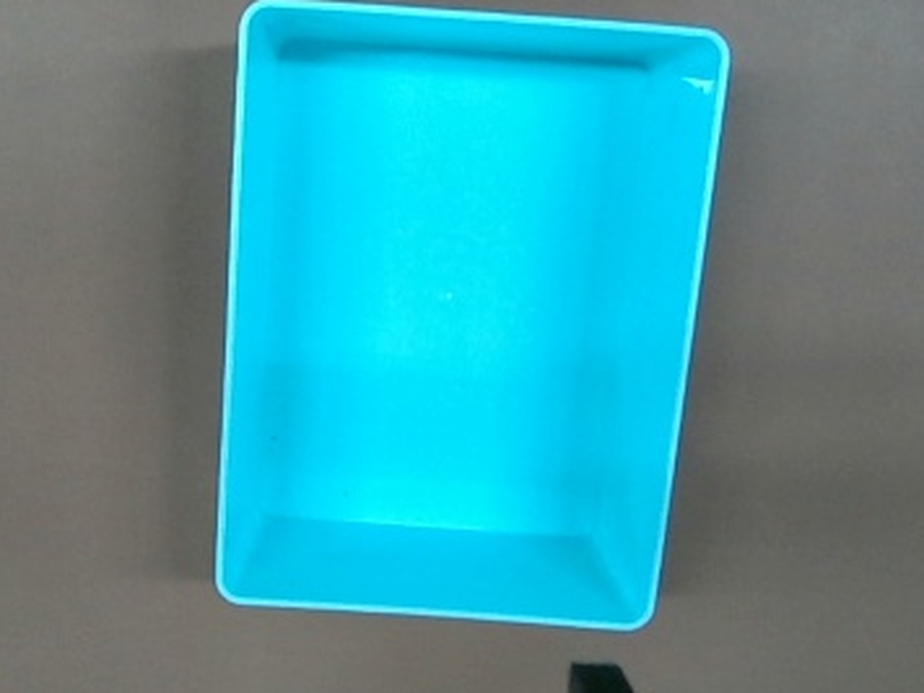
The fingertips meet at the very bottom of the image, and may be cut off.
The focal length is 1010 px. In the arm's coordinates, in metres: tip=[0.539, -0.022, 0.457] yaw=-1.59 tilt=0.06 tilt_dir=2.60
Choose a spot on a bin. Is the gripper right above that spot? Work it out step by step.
Bin: at (473, 16)
Where the gripper would land: (347, 284)
Error right in the image: about 0.065 m
Error up in the image: about 0.145 m
Image right, in the arm's axes = (cos(yaw), sin(yaw)) = (cos(-1.59), sin(-1.59)) = (-0.019, -1.000)
Image up, in the arm's axes = (-sin(yaw), cos(yaw)) = (1.000, -0.019)
Move = error right * image right + error up * image up = 0.065 * (-0.019, -1.000) + 0.145 * (1.000, -0.019) = (0.144, -0.068) m
New position = tip + move = (0.539, -0.022) + (0.144, -0.068) = (0.683, -0.090) m
Length of the move = sqrt(0.144^2 + (-0.068)^2) = 0.159 m
Lined up (within 0.02 m)? 0.159 >= 0.02, so no
